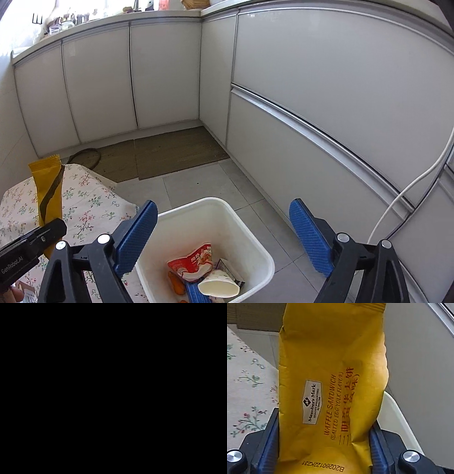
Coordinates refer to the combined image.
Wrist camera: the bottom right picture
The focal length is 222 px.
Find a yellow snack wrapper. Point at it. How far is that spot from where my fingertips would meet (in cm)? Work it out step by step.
Where the fingertips would meet: at (323, 418), depth ≈ 13.1 cm
Yellow snack wrapper: at (332, 384), depth ≈ 10.0 cm
Ahead = object depth − fingertip depth = 10.0 − 13.1 = -3.1 cm
Right of the fingertips ≈ 0.4 cm
Down from the fingertips ≈ -2.4 cm
Straight-line distance = √(ahead² + right² + down²) = √((-3.1)² + 0.4² + (-2.4)²) = 3.9 cm
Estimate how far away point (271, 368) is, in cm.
34.9
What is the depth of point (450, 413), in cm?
50.9
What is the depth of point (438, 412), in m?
0.544
